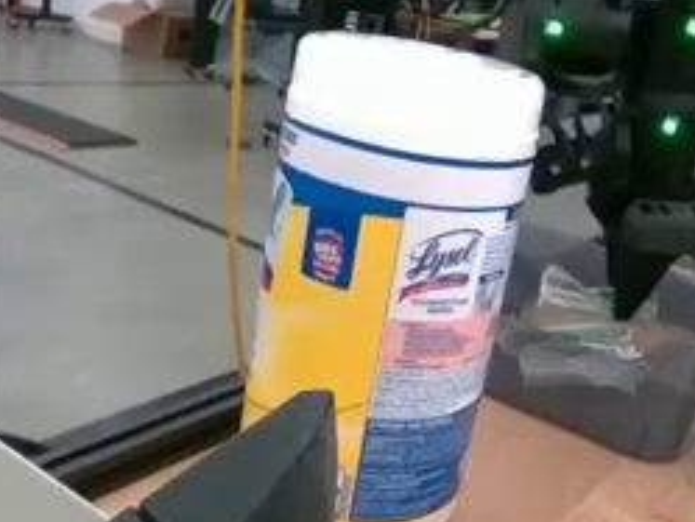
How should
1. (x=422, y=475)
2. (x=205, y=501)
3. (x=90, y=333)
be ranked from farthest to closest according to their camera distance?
(x=90, y=333) → (x=422, y=475) → (x=205, y=501)

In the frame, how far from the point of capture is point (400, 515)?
38.9cm

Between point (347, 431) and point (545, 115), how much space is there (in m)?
0.247

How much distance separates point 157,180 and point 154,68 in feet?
6.913

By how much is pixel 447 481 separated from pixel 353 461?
2.03 inches

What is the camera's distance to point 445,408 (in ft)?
1.254

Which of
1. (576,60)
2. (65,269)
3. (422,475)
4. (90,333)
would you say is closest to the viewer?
(422,475)

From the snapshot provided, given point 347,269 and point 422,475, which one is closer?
point 347,269

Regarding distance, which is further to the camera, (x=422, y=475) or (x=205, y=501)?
(x=422, y=475)

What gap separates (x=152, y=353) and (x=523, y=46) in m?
1.966

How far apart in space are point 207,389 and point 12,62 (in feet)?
18.397

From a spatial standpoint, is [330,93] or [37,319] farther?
[37,319]

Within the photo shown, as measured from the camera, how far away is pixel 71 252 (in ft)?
9.555

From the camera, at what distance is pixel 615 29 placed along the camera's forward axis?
1.629 ft

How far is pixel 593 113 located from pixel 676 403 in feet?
0.577

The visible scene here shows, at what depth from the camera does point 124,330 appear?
8.021 feet

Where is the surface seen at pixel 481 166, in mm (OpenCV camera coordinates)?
(52, -36, 344)

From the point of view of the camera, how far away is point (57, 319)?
8.010 ft

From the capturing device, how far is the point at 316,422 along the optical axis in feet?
0.315

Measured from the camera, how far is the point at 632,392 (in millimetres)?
503

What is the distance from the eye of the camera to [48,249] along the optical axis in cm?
291.0

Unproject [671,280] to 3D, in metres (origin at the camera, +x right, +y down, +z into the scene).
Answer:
(0.209, 0.013, 0.566)

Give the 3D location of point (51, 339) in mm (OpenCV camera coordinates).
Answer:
(-731, 195, 2331)
